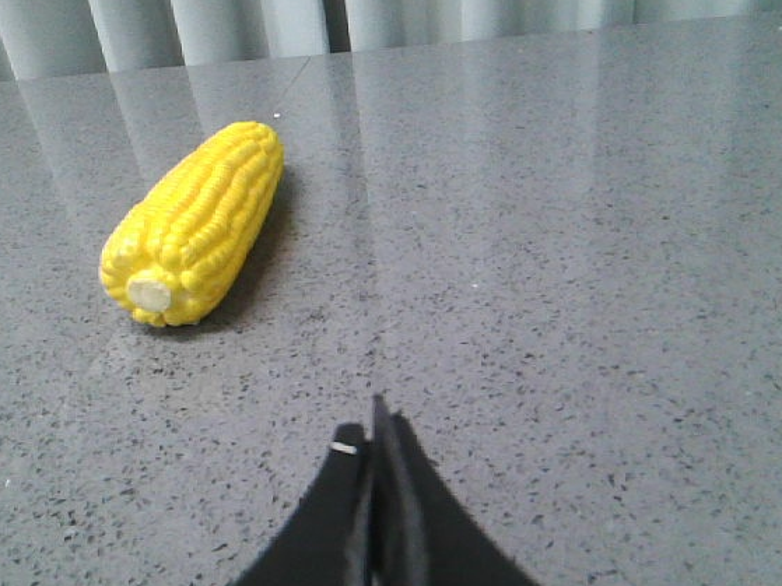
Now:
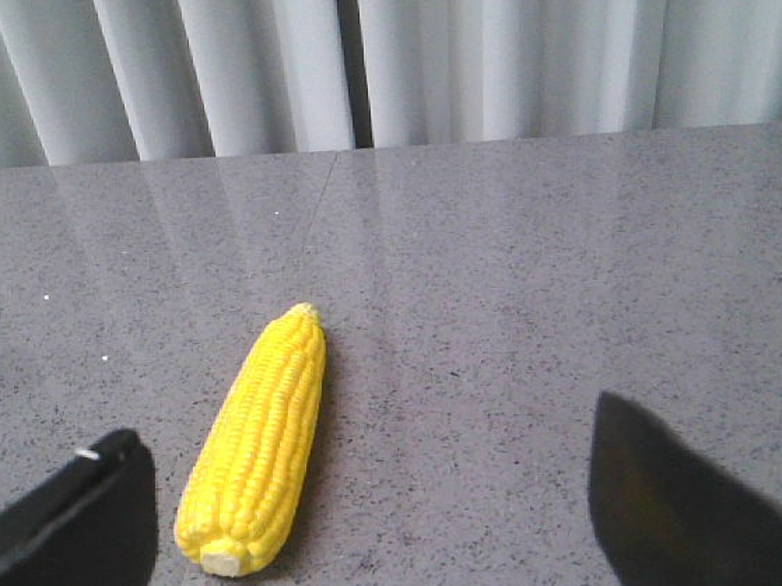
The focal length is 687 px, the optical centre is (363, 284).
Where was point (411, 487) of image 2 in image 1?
[370, 262]
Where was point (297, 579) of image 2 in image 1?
[239, 330]
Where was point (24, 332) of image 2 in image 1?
out of view
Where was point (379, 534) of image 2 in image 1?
[332, 295]
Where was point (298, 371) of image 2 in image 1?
[249, 153]
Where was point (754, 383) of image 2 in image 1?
[741, 172]
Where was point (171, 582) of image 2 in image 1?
[98, 341]
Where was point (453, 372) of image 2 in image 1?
[421, 185]
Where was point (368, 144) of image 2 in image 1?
[344, 49]
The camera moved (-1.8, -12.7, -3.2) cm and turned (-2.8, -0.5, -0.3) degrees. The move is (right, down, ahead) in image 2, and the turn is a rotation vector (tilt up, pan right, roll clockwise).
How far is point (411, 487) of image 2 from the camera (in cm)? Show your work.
In image 1: (370, 262)
Lens distortion: small
Without the rotation = (370, 262) rotated by (2.8, 0.5, 0.3) degrees = (376, 228)
Parallax in y = 228 - 487 = -259 px
Pixels from centre = 228 - 284 = -56 px
Depth = (focal length × move down - pixels from centre × move ahead) / parallax = (687 × (-12.7) - (-56) × (-3.2)) / (-259) = (-8724.9 - 179.2) / (-259) = -8904.1 / (-259) = 34.4 cm
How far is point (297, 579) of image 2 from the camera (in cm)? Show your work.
In image 1: (239, 330)
Lens distortion: small
Without the rotation = (239, 330) rotated by (2.8, 0.5, 0.3) degrees = (245, 296)
Parallax in y = 296 - 579 = -283 px
Pixels from centre = 296 - 284 = 12 px
Depth = (focal length × move down - pixels from centre × move ahead) / parallax = (687 × (-12.7) - 12 × (-3.2)) / (-283) = (-8724.9 - (-38.4)) / (-283) = -8686.5 / (-283) = 30.7 cm
